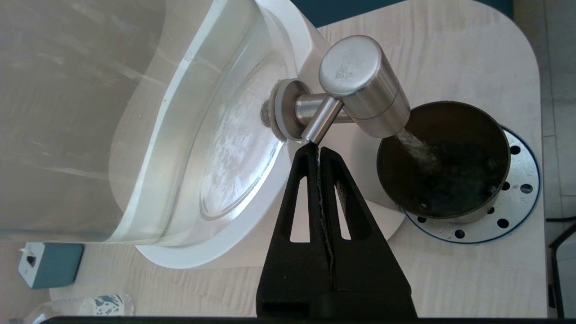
**Question:** Work out which of the perforated drip tray @ (517,198) and the dispenser tap @ (362,85) is closer to the camera. Use a full sentence.
**Answer:** Out of the perforated drip tray @ (517,198) and the dispenser tap @ (362,85), closest to the camera is the dispenser tap.

**Question:** The point at (64,171) — depth? Use a full sentence.
**Answer:** Along the camera's viewing axis, the point at (64,171) is 11.7 centimeters out.

**Question:** In the actual world, the perforated drip tray @ (517,198) is how far from the dispenser tap @ (362,85)? Use a full sentence.
**Answer:** From the perforated drip tray @ (517,198) to the dispenser tap @ (362,85) it is 22.0 centimeters.

**Question:** Find the distance between the point at (526,227) and the camera. Use a full sentence.
**Answer:** The depth of the point at (526,227) is 26.9 centimeters.

**Question:** The point at (176,227) is how far from the camera? Use a full sentence.
**Answer:** Seen from the camera, the point at (176,227) lies at a depth of 17.6 centimeters.

**Question:** distance from camera to the point at (399,242)? Use a full sentence.
**Answer:** The point at (399,242) appears at a camera distance of 33.2 centimeters.

